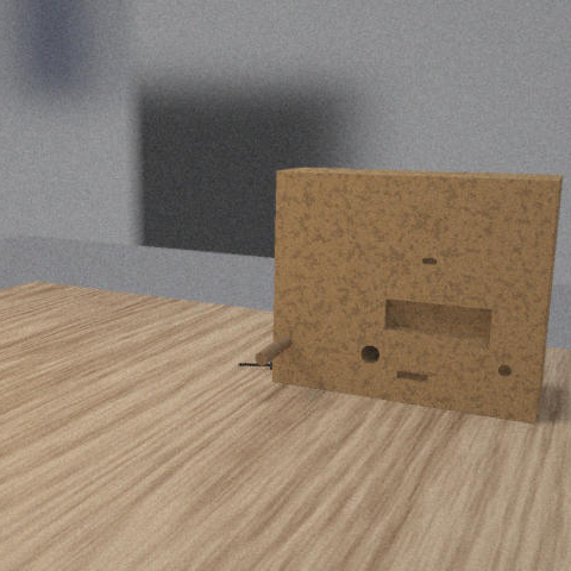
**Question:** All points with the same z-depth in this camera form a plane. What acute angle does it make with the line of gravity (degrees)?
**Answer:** 12

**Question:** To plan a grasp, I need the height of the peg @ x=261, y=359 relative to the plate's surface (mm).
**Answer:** 45

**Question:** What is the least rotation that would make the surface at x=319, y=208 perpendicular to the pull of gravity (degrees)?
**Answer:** 90

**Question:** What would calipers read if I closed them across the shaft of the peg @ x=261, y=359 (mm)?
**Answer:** 9

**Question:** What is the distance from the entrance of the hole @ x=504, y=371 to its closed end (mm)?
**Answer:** 5

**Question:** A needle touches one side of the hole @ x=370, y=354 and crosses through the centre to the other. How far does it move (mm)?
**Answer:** 13

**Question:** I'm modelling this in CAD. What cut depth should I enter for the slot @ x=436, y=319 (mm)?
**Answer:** 10

